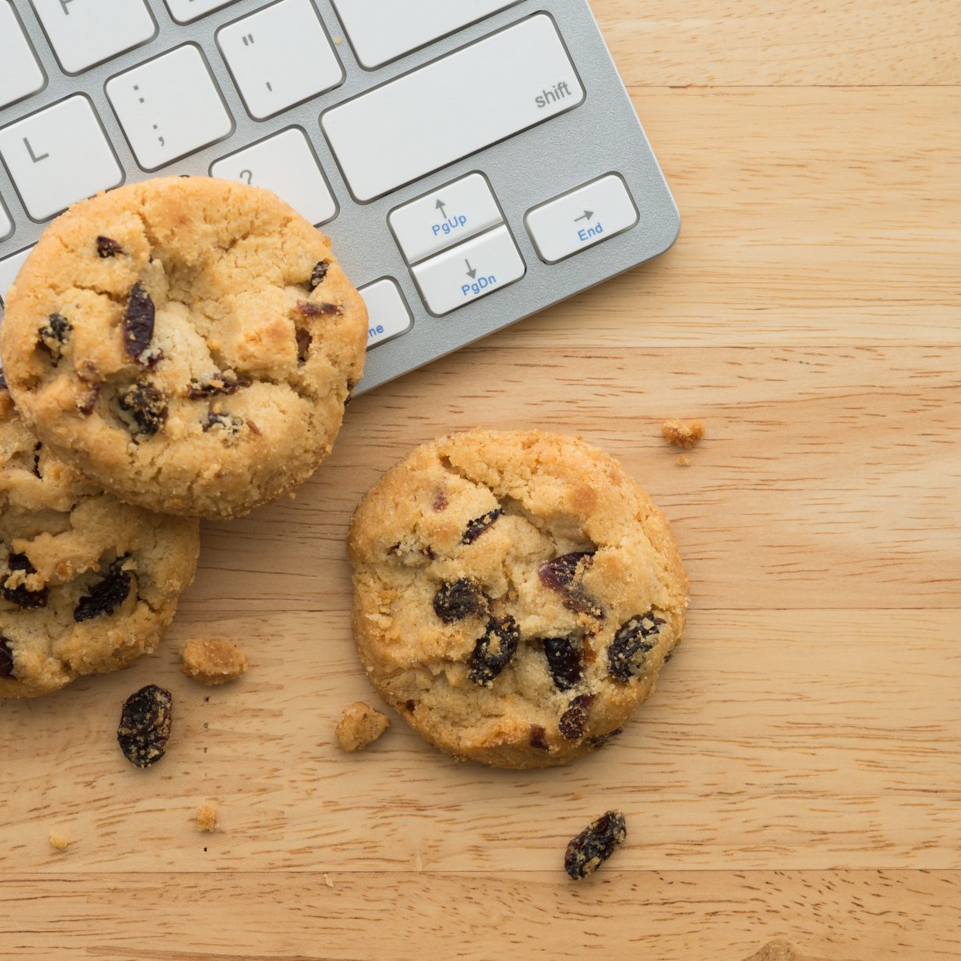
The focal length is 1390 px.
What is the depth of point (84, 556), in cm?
22.2
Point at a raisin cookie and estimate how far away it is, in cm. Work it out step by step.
Pixel: (187, 344)
Opposite edges: (15, 285), (348, 396)
Apparent size = √((348 - 15)² + (396 - 285)²) = 351 px
True size ≈ 5.3 cm
Depth = focal length × true size / apparent size = 1390 × 5.3 / 351 = 21.0 cm
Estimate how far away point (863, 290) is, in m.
0.241
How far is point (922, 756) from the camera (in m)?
0.243
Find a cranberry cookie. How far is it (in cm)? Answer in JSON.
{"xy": [8, 549], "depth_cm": 22.5}
